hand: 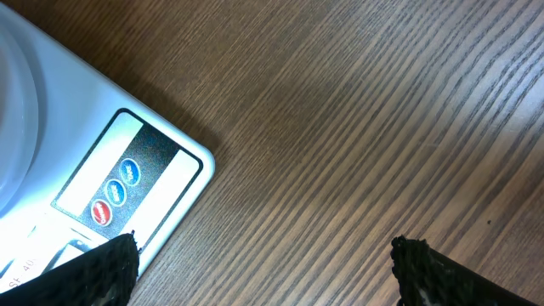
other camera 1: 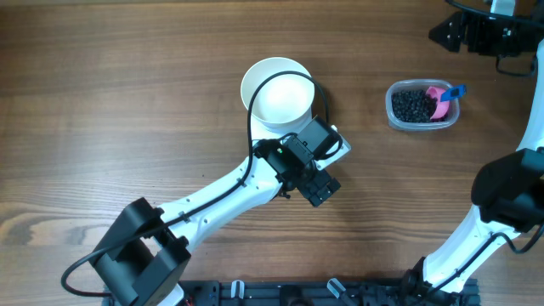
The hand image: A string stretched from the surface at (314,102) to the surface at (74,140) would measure 0.139 m.
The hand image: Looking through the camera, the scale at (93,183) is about 0.151 m away.
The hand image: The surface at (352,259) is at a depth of 0.180 m.
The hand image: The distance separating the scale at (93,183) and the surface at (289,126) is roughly 0.117 m.
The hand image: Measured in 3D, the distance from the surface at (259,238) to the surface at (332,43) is 0.133 m.
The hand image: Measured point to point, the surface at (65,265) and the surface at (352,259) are 0.158 m apart.
